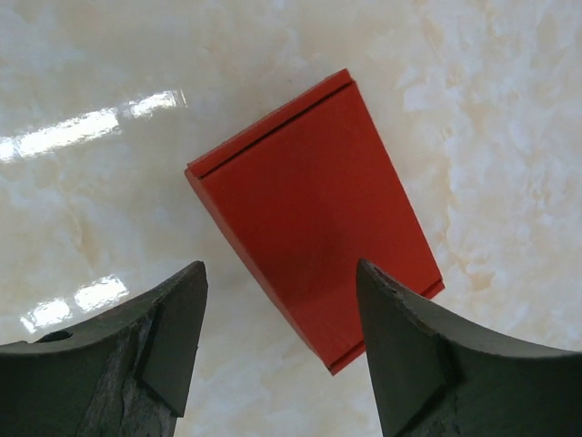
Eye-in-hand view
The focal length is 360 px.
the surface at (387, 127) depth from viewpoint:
194 millimeters
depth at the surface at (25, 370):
45 millimeters
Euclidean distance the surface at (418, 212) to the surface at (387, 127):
55 millimeters
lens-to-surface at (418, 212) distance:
213 millimeters
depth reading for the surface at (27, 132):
143 millimeters
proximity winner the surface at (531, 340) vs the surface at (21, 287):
The surface at (21, 287)
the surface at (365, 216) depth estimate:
167 millimeters
